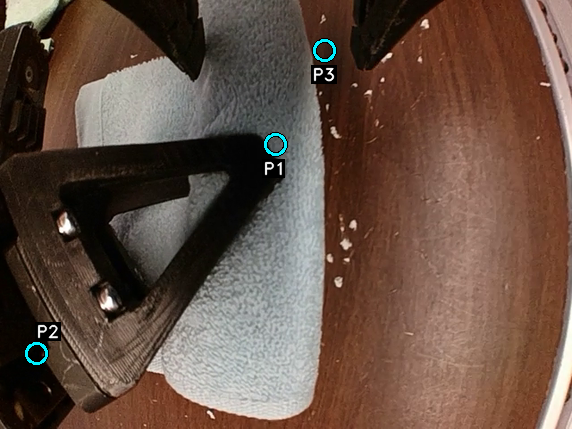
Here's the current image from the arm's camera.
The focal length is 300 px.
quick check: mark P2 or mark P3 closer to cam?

Mark P2.

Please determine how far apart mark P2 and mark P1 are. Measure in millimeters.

88 millimeters.

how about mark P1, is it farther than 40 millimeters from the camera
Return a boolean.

True

